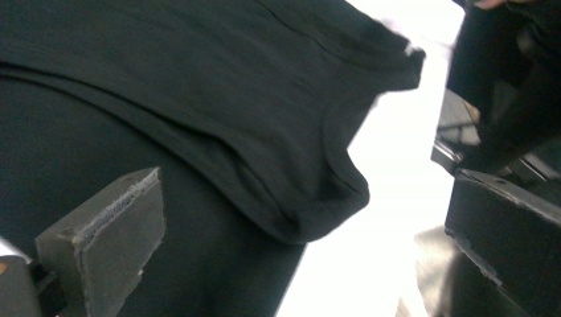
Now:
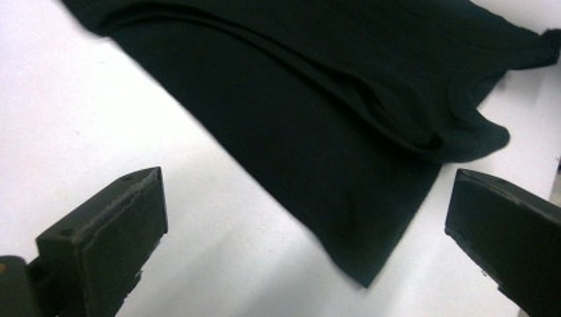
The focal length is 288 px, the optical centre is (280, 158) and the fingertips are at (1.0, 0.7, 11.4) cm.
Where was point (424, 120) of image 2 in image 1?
[294, 177]
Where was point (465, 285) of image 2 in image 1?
out of view
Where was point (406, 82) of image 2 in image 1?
[277, 128]
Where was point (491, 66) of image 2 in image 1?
[368, 92]
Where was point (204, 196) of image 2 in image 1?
out of view
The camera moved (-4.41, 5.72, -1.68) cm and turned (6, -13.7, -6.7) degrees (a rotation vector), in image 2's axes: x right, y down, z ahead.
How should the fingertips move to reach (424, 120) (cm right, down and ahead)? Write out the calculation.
Same point in image 1: (294, 177)
Lens distortion: small
Corrected for the turn = (294, 177) rotated by (-6, 13.7, 6.7) degrees = (361, 215)
Disparity in y = 215 − 120 = 95 px
Pixels from centre = 215 − 158 = 57 px
Depth = (focal length × move down − pixels from centre × move ahead) / disparity = (288 × 5.72 − 57 × (-1.68)) / 95 = (1647.36 − (-95.76)) / 95 = 1743.12 / 95 = 18.3 cm
Right of the camera = (x − centre x) × depth / focal length = (424 − 280) × 18.3 / 288 = 9.2 cm
Down from the camera = (y − centre y) × depth / focal length = (120 − 158) × 18.3 / 288 = -2.4 cm
From the fingertips = (right, down, depth) − fingertips = (9.2, -2.4, 18.3) − (1.0, 0.7, 11.4) = (8.2, -3.1, 6.9) cm
If I closed now, would that point be between the fingertips? no
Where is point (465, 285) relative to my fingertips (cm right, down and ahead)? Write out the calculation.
Same point in image 1: out of view, so can't triangulate
Depth ≈ 14.2 cm
Right of the camera ≈ 9.2 cm
Down from the camera ≈ 6.4 cm
From the fingertips = (right, down, depth) − fingertips = (9.2, 6.4, 14.2) − (1.0, 0.7, 11.4) = (8.2, 5.7, 2.8) cm
If I closed now, would that point be between the fingertips? no
